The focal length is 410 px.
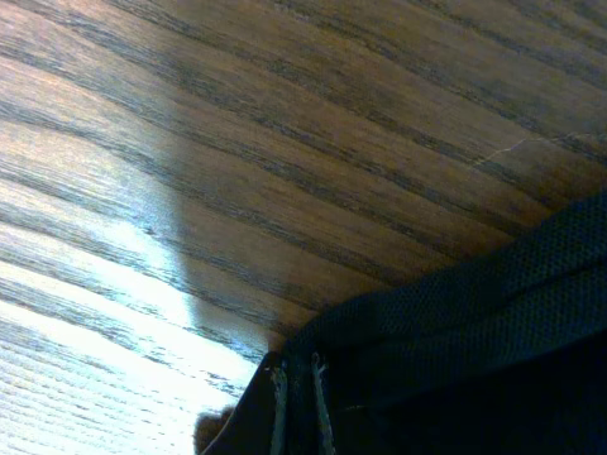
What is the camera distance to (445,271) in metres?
0.08

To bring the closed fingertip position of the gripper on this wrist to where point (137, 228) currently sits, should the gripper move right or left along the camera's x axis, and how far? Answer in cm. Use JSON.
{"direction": "left", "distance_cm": 3.3}

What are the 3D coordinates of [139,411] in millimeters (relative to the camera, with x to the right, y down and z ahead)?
(-42, 47, 105)

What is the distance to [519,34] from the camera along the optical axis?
0.226ft

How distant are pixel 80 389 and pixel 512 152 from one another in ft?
0.37

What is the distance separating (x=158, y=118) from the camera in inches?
3.02

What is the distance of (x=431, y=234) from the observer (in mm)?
83

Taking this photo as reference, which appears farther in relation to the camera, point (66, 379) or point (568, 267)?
point (66, 379)

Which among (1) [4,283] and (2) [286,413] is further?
(1) [4,283]

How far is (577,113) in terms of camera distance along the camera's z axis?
7.3cm

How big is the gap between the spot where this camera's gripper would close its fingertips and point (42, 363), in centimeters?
6.3

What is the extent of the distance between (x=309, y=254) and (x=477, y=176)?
36 mm

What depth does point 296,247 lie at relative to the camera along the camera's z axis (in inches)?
3.36

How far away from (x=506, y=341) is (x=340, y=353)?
0.113 ft

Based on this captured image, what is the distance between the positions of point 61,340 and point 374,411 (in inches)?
3.02

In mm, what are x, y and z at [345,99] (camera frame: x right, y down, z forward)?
(8, -23, 74)

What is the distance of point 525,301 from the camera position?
3.18 inches

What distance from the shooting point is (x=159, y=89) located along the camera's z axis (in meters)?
0.07

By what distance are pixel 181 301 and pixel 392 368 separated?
0.161 ft

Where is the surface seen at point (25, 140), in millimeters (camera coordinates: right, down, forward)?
(-54, -17, 79)

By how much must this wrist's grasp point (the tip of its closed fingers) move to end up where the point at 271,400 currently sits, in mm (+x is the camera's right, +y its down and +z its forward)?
(-4, -5, -27)

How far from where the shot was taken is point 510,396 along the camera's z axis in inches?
3.50

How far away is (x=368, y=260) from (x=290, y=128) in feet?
0.10

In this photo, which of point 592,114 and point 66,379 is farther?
point 66,379
